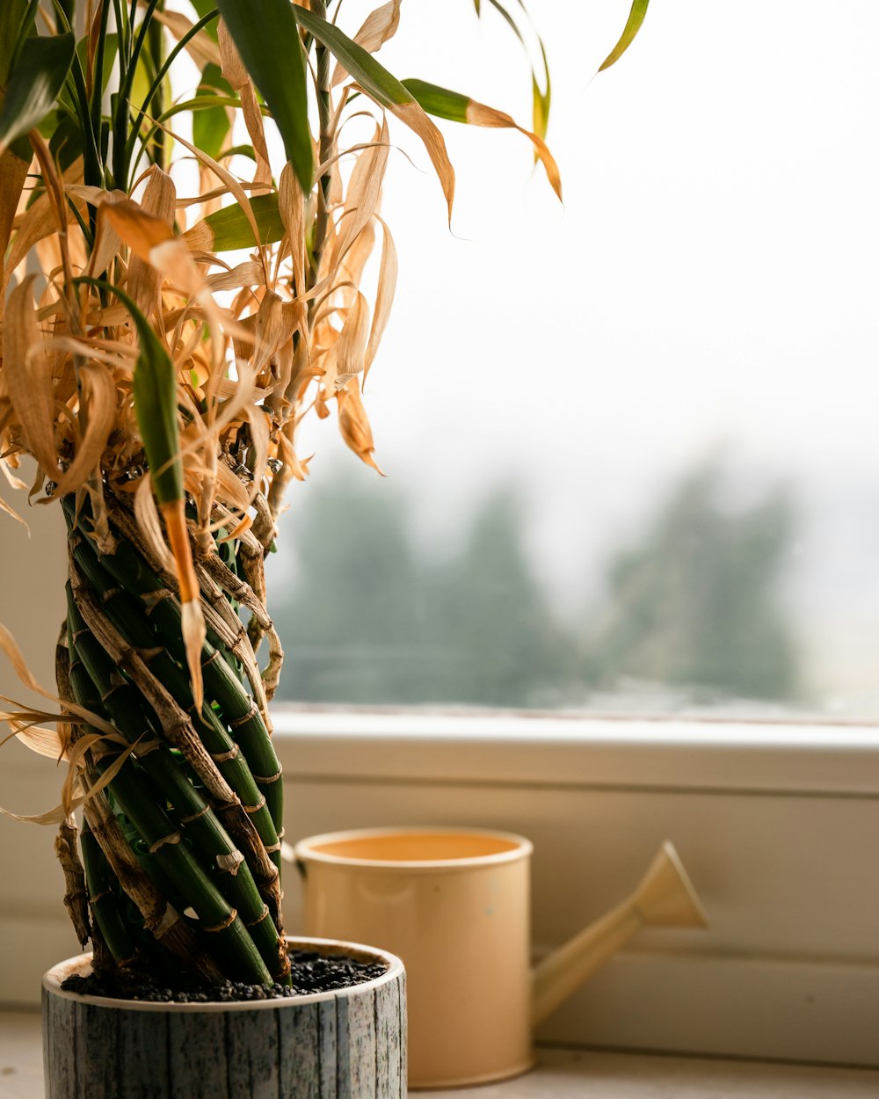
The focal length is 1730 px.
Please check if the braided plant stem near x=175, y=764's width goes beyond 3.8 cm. yes
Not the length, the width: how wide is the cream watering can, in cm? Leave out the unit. 14.1
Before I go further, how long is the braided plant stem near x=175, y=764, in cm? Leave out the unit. 20.4
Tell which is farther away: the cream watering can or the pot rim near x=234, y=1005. cream watering can
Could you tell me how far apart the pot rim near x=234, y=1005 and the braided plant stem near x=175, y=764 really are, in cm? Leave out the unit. 10.1
